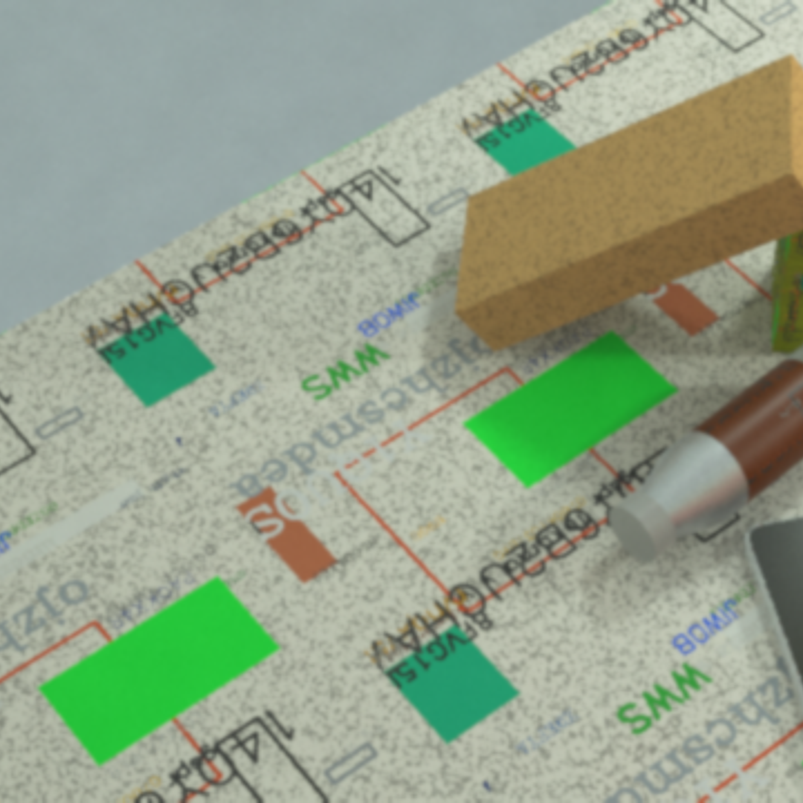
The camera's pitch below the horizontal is 51 deg.
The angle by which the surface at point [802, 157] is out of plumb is 36 deg.
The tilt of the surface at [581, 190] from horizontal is 35 deg.
